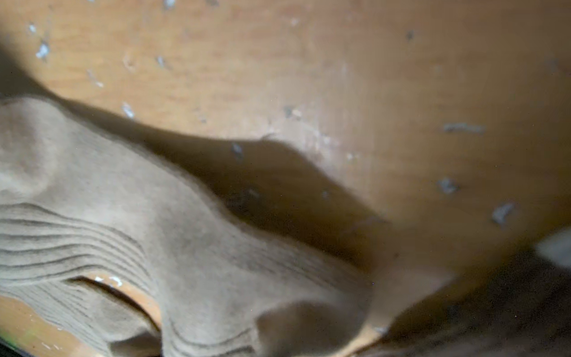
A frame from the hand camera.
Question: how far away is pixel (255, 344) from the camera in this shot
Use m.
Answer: 0.088

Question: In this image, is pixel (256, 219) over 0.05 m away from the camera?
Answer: yes

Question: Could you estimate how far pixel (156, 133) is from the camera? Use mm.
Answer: 80

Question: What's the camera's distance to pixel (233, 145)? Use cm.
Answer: 7.4

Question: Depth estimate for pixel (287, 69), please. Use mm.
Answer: 62

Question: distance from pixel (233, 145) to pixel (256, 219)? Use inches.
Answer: 0.8

